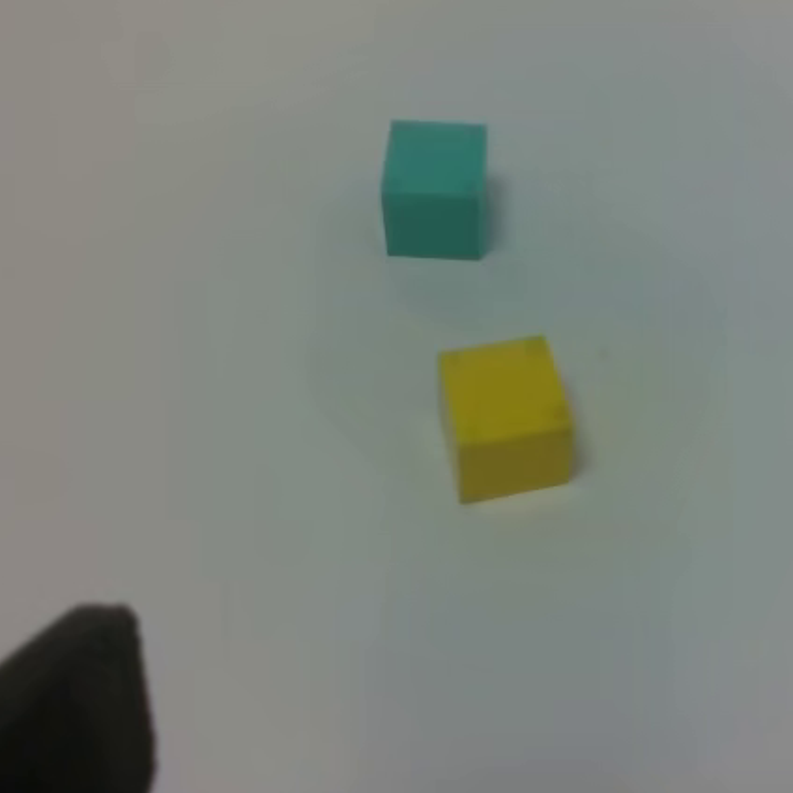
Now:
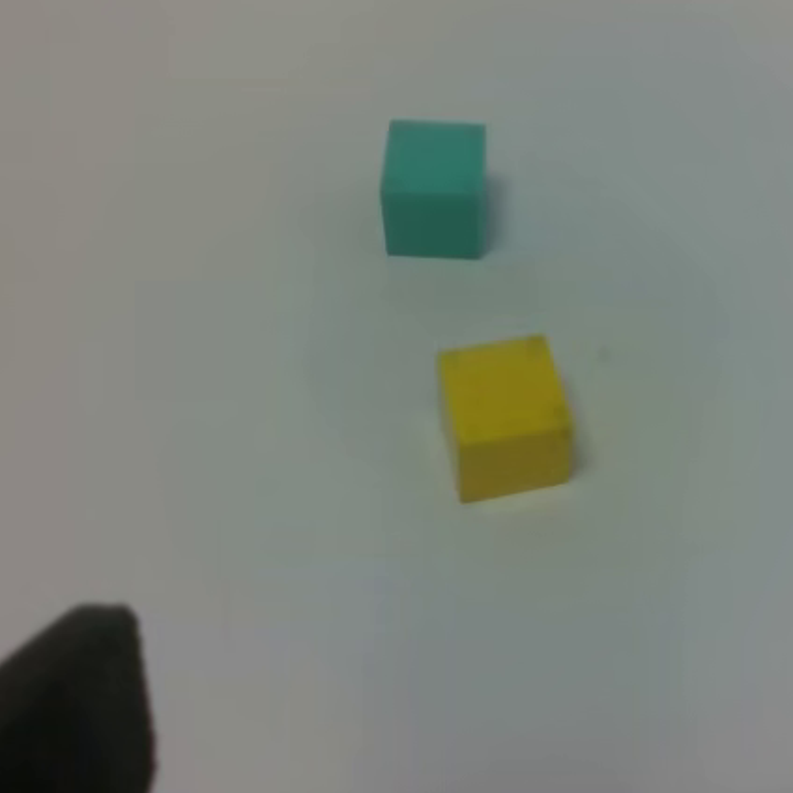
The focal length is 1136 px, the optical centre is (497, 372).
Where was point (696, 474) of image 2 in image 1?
[697, 474]
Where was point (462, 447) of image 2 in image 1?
[463, 449]
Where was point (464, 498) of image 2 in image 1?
[465, 499]
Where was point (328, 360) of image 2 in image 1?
[329, 360]
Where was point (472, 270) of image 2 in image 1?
[472, 271]
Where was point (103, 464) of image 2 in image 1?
[105, 465]
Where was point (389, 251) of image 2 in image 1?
[390, 253]
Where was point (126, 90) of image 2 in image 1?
[126, 91]
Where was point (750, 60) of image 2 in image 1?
[750, 61]
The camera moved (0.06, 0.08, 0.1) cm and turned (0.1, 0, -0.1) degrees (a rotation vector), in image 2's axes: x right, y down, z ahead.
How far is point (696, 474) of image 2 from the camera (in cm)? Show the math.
Match in image 1: (697, 474)
Lens distortion: small
Corrected for the turn = (697, 474) rotated by (-0.1, 0, 0.1) degrees = (697, 476)
Shift in y = 476 − 474 = 2 px, too small to triangulate
Depth by eye ≈ 42.8 cm
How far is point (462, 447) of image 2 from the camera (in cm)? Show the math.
Match in image 1: (463, 449)
Lens distortion: small
Corrected for the turn = (463, 449) rotated by (-0.1, 0, 0.1) degrees = (463, 451)
Shift in y = 451 − 447 = 4 px, too small to triangulate
Depth by eye ≈ 39.0 cm
